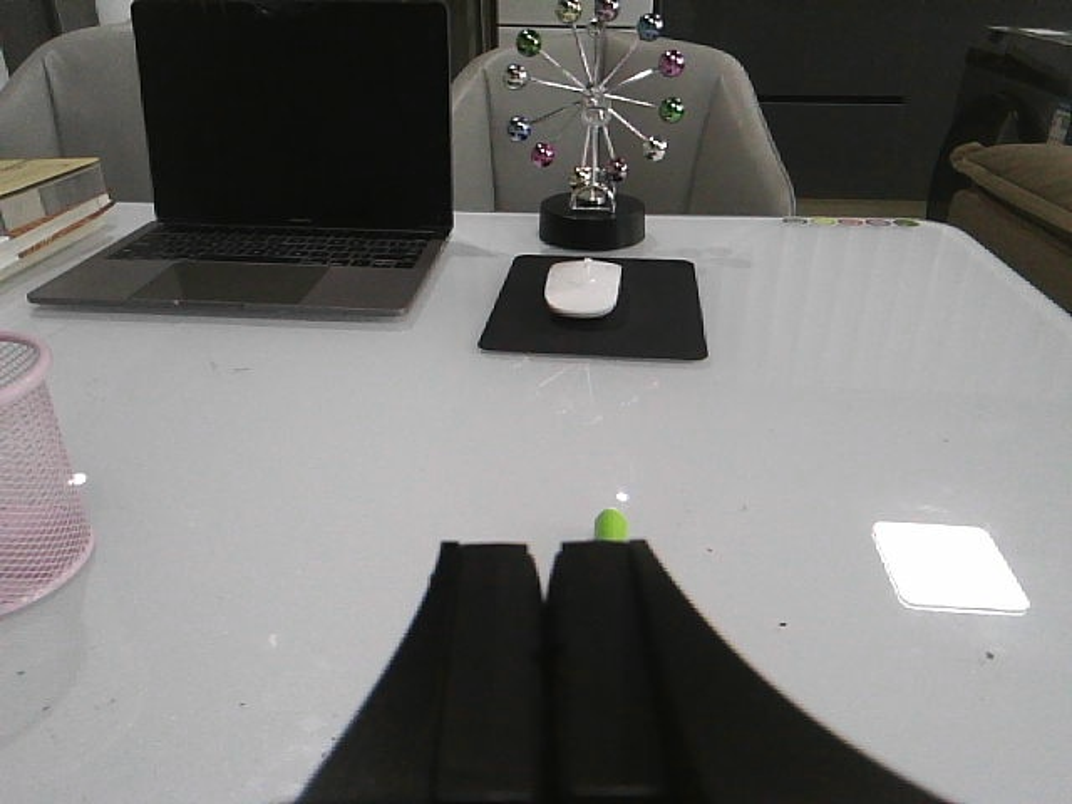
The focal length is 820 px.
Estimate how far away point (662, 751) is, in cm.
7.9
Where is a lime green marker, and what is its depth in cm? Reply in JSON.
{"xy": [612, 526], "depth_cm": 38.9}
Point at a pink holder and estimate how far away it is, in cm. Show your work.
Pixel: (46, 540)
Edge pixels: (46, 347), (46, 593)
Size in pixels = 593 - 347 = 246 px
Actual size ≈ 10.8 cm
Distance = focal length × actual size / size in pixels = 820 × 10.8 / 246 = 36.0 cm
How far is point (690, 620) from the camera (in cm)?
9.5
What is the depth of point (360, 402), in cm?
52.1
